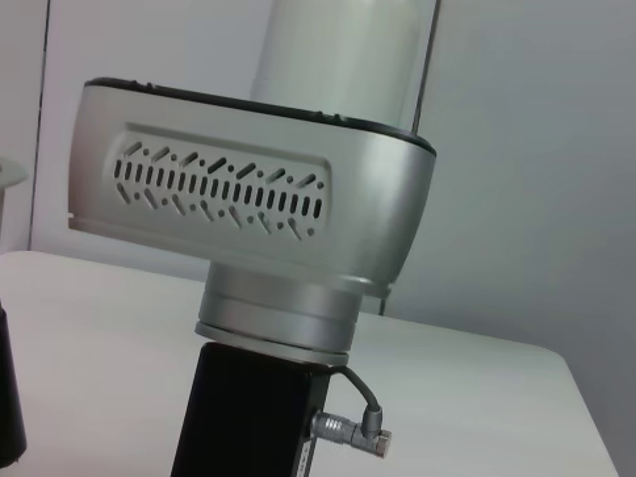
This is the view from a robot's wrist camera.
* **distance from camera to the point at <423, 125>:** 0.81 meters
* **range offset the point at <178, 393> behind the point at <187, 450>:** 0.29 meters
* **front-most of the point at <233, 426>, the point at <560, 367>:** The point at <233, 426>
* **measured depth of the point at <623, 323>:** 0.83 meters
